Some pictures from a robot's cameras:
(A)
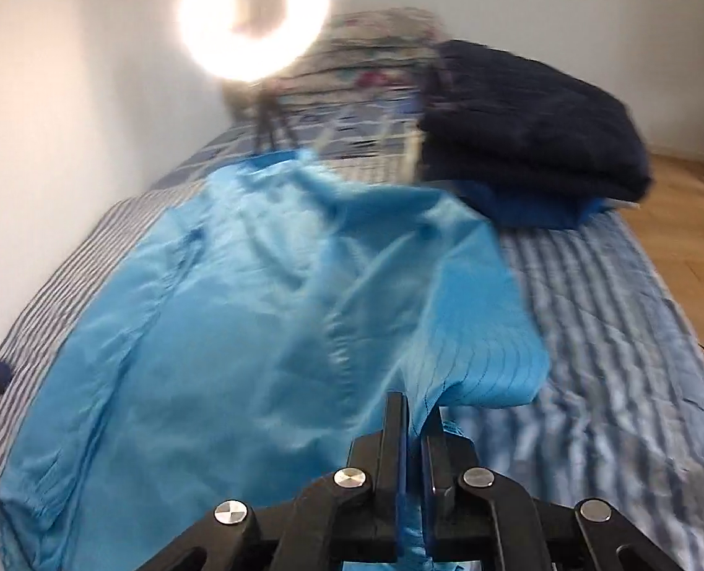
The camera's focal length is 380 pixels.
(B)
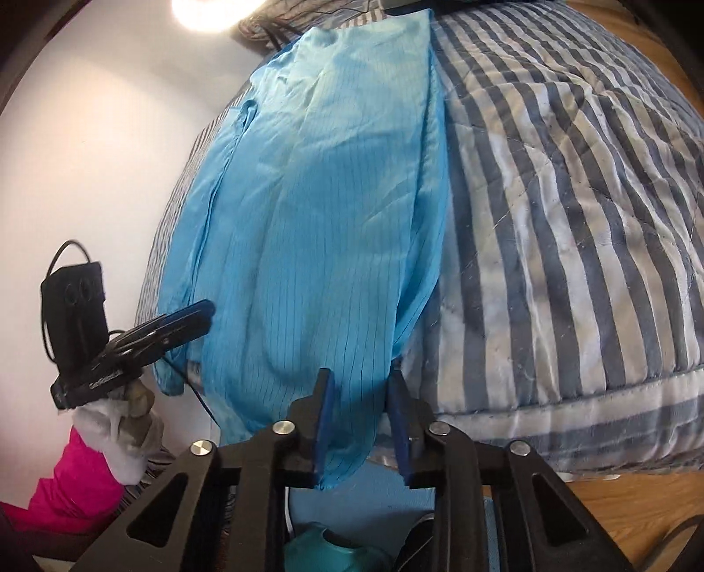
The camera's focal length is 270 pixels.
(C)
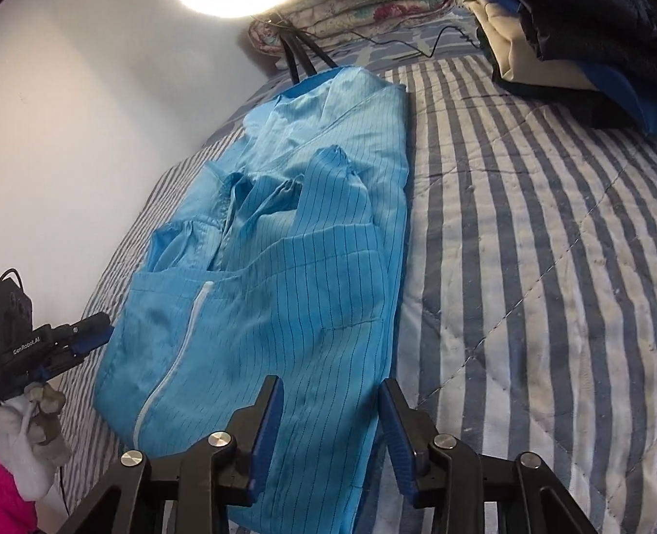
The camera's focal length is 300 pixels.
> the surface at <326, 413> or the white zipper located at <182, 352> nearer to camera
surface at <326, 413>
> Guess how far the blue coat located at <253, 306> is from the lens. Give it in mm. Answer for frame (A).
387
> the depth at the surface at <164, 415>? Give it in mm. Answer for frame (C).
150
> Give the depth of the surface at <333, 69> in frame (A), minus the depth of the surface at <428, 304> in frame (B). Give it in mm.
1019
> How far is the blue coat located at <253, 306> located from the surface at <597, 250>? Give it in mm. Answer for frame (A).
405
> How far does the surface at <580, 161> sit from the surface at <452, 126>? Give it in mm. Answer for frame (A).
153
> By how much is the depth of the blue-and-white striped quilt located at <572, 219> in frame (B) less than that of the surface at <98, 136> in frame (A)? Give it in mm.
625
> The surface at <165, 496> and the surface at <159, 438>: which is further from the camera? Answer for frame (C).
surface at <159, 438>
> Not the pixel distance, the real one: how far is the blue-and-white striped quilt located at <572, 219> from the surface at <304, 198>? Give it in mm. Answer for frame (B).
168
